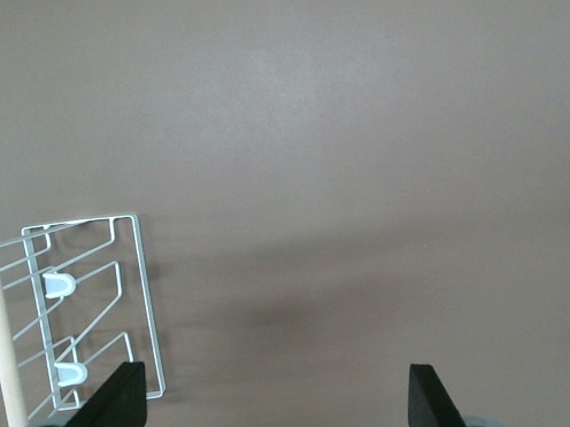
What's the depth to point x=41, y=155, in cm? Just the number.
52.5
Does point x=223, y=366 lie beyond 30 centimetres of the camera?
yes
Depth to point x=220, y=6, please. (in cm) Just the number.
49.5
Need depth of point x=231, y=71 from the camera. (in cm) Just the number.
50.4
